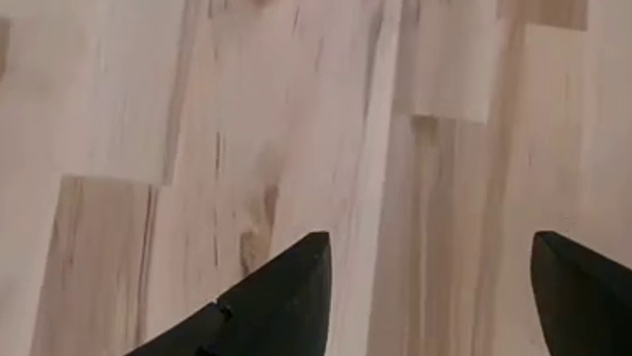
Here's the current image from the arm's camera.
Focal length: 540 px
How much distance separates the camera from the spot at pixel <318, 17>? 24.1 cm
Range to the spot at pixel <550, 264>? 8.9 cm
Estimate the distance between the camera and the spot at pixel <281, 40>. 24.0 cm
From where this photo was taken, how far away is the spot at pixel <86, 132>? 23.9 cm
